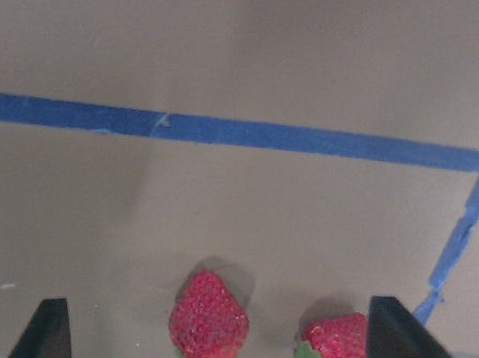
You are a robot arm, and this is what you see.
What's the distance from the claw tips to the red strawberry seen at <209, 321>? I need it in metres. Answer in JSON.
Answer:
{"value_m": 0.031}
